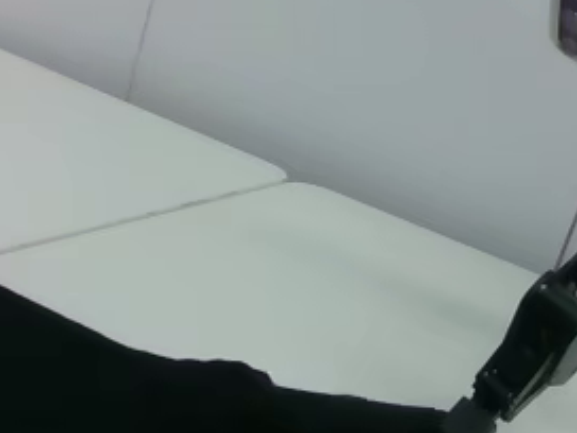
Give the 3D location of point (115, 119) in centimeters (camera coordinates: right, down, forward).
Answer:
(-12.3, -6.9, 92.2)

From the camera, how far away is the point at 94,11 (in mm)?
971

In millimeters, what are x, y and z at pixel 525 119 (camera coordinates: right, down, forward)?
(156, -63, 865)

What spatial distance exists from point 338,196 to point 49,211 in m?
0.27

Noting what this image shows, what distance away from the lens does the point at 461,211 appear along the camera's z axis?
89.3 centimetres

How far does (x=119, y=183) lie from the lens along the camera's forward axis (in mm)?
785

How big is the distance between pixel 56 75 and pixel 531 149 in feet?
1.20

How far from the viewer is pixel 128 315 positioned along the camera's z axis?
0.60 metres

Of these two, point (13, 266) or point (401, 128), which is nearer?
point (13, 266)

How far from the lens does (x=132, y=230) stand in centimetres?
71.2

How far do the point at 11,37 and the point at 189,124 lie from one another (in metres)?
0.16

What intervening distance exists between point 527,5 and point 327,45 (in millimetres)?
140

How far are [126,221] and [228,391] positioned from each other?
0.707 ft

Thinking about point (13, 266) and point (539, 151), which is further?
point (539, 151)

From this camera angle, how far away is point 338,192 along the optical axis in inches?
36.21

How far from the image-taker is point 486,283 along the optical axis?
81.1 cm

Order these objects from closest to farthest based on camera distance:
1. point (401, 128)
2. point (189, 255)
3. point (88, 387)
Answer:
point (88, 387) < point (189, 255) < point (401, 128)

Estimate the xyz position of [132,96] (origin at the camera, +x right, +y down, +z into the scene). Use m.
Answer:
(-0.117, -0.090, 0.974)

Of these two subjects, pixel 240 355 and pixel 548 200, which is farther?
pixel 548 200

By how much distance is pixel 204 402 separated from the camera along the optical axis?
0.51 meters

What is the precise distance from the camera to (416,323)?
700mm

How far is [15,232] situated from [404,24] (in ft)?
1.13

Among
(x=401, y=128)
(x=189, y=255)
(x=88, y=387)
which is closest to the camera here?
(x=88, y=387)
